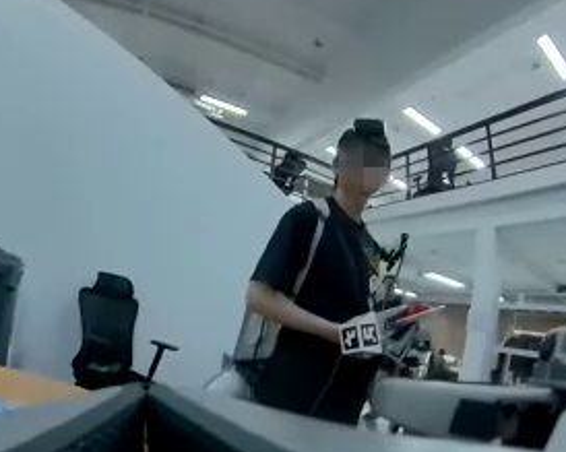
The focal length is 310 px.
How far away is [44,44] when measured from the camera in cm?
191.1

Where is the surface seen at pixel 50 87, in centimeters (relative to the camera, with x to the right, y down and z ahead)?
(-177.7, -119.5, 192.0)

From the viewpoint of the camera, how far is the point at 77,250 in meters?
1.94

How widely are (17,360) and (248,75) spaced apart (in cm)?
667.5

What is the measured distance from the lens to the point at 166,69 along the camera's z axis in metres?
6.29

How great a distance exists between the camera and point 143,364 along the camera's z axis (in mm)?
2126

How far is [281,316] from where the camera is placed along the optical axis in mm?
876

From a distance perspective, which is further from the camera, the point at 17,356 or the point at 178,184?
the point at 178,184

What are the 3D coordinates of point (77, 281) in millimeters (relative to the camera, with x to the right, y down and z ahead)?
(-1463, 426, 1909)

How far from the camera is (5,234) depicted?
162.1cm

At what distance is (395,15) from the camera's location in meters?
4.90

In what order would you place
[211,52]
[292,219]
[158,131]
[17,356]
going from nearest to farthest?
[292,219] → [17,356] → [158,131] → [211,52]

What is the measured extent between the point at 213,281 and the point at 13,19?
303.4 centimetres

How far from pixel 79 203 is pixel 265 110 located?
635.9 centimetres

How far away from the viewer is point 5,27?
67.30 inches

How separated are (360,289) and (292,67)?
20.416 ft

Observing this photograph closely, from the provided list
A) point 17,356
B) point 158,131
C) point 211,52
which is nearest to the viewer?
point 17,356

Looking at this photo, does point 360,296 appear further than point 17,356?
No

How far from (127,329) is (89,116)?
1.75m

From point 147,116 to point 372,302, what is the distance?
2.26 m

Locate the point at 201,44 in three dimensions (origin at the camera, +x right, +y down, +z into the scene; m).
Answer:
(-1.381, -3.693, 5.707)

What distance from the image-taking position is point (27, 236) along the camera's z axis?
1.72 m

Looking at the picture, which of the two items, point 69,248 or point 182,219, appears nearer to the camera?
point 69,248
